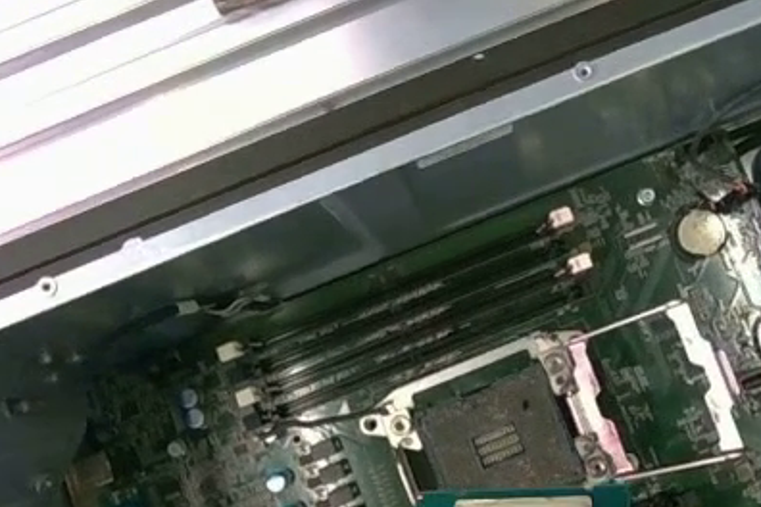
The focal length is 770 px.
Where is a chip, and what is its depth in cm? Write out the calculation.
Position in the image: (500, 434)
Edges: (418, 475), (563, 420)
Span in the image = sqrt((563 - 418)**2 + (475 - 420)**2) = 155 px
True span ~ 6.5 cm
Depth = focal length * true span / span in the image = 770 * 6.5 / 155 = 32.3 cm
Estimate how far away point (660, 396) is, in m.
0.32
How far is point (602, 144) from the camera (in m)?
0.29
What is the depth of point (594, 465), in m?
0.31
